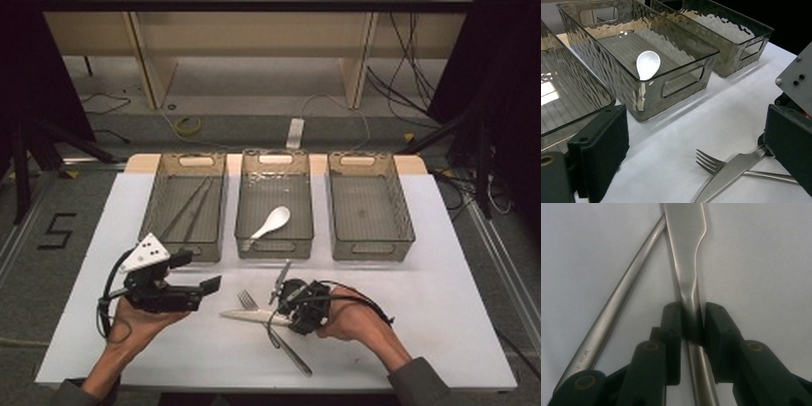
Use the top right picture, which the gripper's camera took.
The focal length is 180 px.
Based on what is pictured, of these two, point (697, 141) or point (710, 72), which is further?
point (710, 72)

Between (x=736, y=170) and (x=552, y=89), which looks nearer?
(x=736, y=170)

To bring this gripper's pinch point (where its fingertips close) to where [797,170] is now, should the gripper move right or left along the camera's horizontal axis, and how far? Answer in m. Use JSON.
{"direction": "right", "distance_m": 0.038}

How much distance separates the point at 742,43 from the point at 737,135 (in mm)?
164

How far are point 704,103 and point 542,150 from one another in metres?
0.22

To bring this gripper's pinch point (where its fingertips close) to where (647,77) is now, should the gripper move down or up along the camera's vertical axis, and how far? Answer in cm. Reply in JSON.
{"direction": "up", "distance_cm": 4.8}

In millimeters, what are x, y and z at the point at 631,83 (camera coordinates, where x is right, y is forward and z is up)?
(-53, 223, 22)

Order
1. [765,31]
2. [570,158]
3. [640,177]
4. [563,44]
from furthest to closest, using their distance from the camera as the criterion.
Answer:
[765,31]
[563,44]
[640,177]
[570,158]

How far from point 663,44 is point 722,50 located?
0.407 ft

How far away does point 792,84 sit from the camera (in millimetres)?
184

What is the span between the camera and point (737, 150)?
25.1 centimetres

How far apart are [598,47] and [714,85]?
20.7 centimetres

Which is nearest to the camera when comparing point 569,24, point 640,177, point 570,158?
point 570,158

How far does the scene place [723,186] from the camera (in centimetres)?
20.5

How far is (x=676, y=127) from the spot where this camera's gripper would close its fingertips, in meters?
0.16

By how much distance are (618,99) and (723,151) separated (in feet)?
0.57

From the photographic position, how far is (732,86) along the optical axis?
35.4 centimetres

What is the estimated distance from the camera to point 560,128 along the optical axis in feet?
0.50

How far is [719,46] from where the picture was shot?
341 millimetres

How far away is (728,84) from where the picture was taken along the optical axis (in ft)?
1.17

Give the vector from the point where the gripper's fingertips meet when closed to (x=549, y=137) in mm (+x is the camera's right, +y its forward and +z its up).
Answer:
(-115, 37, -22)

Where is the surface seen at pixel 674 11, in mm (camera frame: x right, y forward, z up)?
(-4, 398, 196)

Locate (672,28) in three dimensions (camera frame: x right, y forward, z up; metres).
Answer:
(-0.007, 0.350, 0.140)

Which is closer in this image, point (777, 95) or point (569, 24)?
point (569, 24)

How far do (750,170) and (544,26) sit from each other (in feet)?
1.16

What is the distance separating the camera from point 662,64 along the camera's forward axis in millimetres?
371

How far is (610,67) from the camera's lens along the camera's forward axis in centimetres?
25.7
